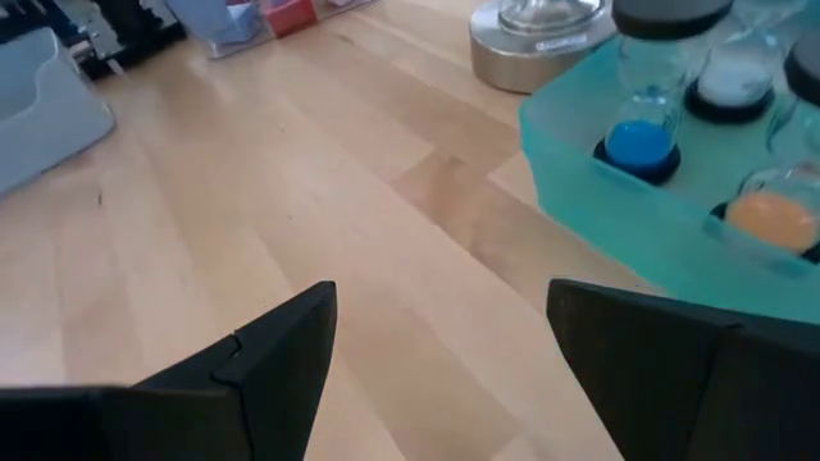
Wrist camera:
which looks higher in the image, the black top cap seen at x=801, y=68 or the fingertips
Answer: the black top cap seen at x=801, y=68
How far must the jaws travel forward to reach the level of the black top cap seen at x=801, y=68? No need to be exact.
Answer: approximately 0.05 m
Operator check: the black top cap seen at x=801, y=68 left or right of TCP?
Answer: right
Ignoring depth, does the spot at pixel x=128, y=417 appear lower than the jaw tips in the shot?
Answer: yes
